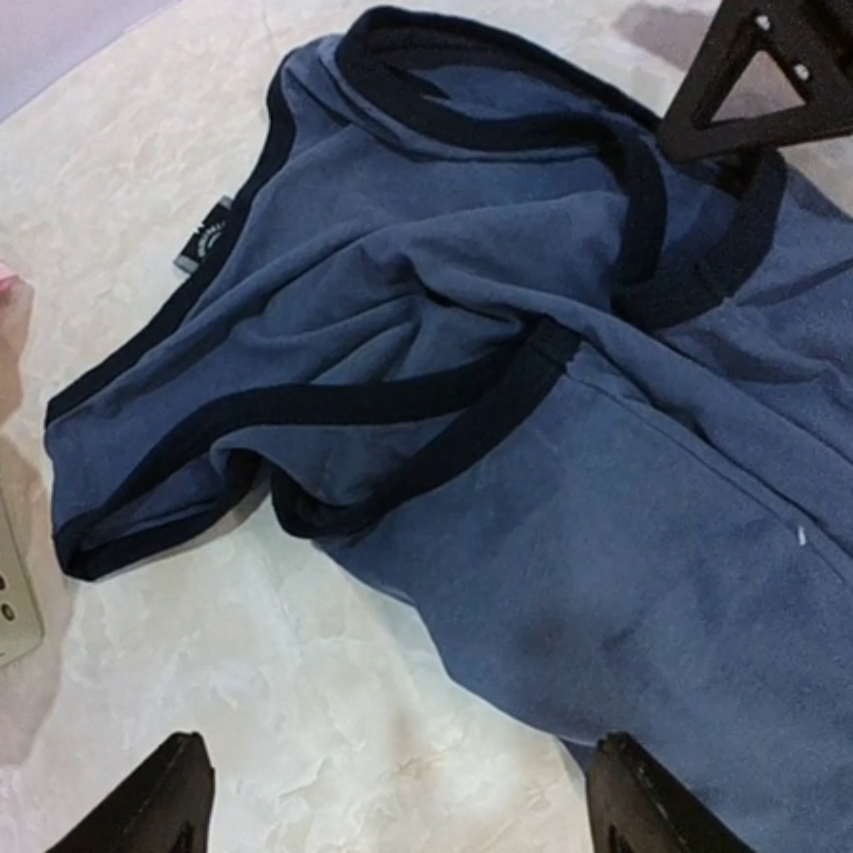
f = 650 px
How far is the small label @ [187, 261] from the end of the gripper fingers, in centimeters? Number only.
25.0
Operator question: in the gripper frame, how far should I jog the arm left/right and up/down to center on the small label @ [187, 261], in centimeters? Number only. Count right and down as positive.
[-9.8, -4.2]
